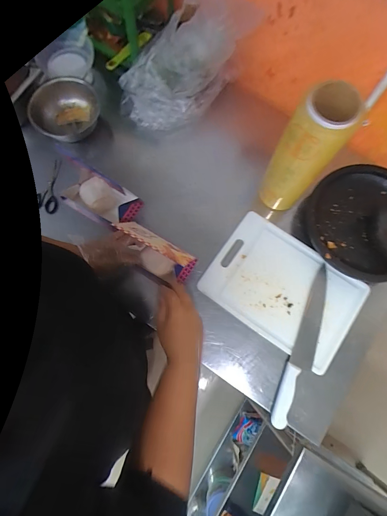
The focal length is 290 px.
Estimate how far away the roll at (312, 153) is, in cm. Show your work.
Endpoints: (352, 86), (262, 203)
Actual size: about 31.1 cm
Size in pixels = sqrt((352 - 262)^2 + (203 - 86)^2) = 148 px
Distance = focal length * actual size / size in pixels = 290 * 31.1 / 148 = 60.9 cm
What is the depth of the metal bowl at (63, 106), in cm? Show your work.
Endpoints: (26, 110), (100, 110)
Actual size: about 18.7 cm
Size in pixels = 100 - 26 = 74 px
Distance = focal length * actual size / size in pixels = 290 * 18.7 / 74 = 73.3 cm
